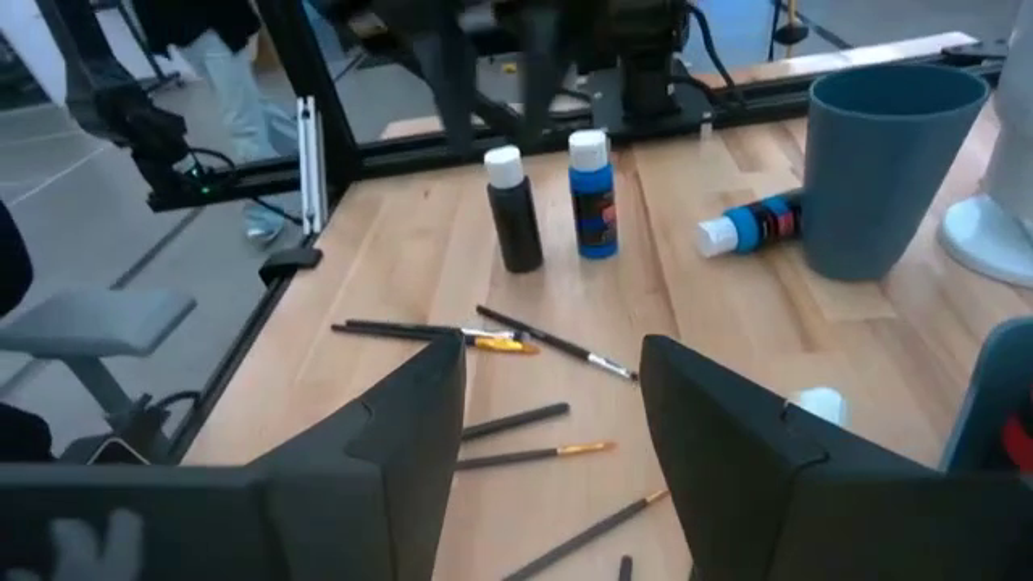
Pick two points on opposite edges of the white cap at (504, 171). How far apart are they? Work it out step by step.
Real size ≈ 3.0 cm
Edge pixels: (500, 148), (507, 188)
Size in pixels = √((507 - 500)² + (188 - 148)²) = 41 px
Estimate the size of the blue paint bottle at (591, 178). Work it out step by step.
Real size ≈ 10.1 cm
Edge pixels: (587, 131), (598, 257)
Size in pixels = √((598 - 587)² + (257 - 131)²) = 126 px
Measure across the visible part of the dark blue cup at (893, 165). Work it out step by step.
Real size ≈ 13.0 cm
Edge pixels: (885, 273), (901, 64)
Size in pixels = √((901 - 885)² + (273 - 64)²) = 210 px
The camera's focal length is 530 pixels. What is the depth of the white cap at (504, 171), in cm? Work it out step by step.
Depth = focal length · real size / size in pixels = 530 · 3.0 / 41 = 38.8 cm
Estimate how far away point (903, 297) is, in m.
0.337
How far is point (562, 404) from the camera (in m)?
0.319
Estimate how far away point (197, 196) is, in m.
0.672
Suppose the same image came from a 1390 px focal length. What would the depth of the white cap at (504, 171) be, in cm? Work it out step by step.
Depth = focal length · real size / size in pixels = 1390 · 3.0 / 41 = 101.7 cm
